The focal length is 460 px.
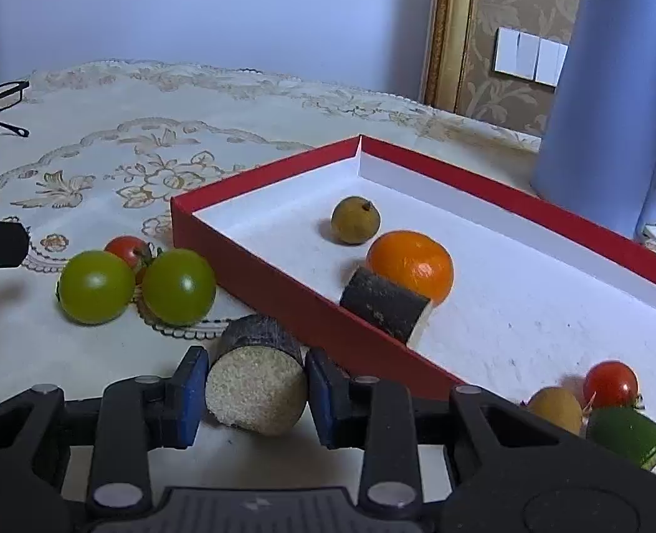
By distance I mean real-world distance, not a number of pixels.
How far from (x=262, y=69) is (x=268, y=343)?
980mm

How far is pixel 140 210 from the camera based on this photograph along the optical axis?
297 millimetres

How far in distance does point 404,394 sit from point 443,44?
0.869m

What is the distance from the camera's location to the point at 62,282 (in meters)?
0.186

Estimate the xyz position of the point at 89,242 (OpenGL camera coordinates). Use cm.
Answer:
(-14.3, 1.4, -25.5)

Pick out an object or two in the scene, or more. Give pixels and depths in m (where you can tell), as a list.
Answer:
- red tray (280, 262)
- orange (412, 265): 0.217 m

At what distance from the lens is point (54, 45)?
1.000 meters

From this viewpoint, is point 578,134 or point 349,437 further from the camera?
point 578,134

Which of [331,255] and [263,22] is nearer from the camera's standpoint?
[331,255]

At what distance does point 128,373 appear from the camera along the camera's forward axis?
178 millimetres

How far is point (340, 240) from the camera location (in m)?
0.287

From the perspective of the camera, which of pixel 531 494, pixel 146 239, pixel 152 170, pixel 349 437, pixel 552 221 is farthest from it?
pixel 152 170

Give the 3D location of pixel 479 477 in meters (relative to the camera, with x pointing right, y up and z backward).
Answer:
(0.023, -0.031, -0.062)

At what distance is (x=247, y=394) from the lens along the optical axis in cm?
12.8

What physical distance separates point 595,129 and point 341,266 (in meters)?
0.263

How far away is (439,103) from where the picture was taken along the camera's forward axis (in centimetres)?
87.2

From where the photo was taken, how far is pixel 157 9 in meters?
0.932

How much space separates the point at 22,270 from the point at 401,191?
0.272m
